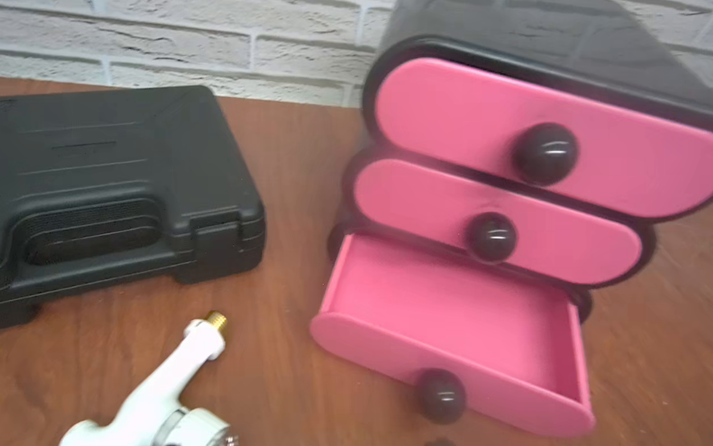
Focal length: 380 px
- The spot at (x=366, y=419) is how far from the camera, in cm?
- Approximately 24.5 centimeters
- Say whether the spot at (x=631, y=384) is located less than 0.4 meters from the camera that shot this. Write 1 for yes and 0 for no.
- 1
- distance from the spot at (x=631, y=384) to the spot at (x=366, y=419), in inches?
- Approximately 8.4 inches
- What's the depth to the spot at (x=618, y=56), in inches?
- Approximately 9.1 inches
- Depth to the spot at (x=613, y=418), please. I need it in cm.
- Approximately 29.1 centimeters
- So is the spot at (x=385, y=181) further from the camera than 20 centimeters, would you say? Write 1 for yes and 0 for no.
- 1
